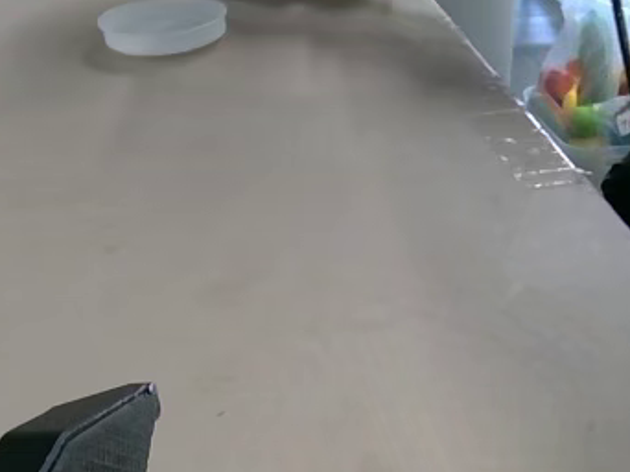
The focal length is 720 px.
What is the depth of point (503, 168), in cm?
28.6
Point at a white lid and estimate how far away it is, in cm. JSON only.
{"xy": [151, 28], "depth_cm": 40.0}
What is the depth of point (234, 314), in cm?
22.5
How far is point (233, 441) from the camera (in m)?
0.185
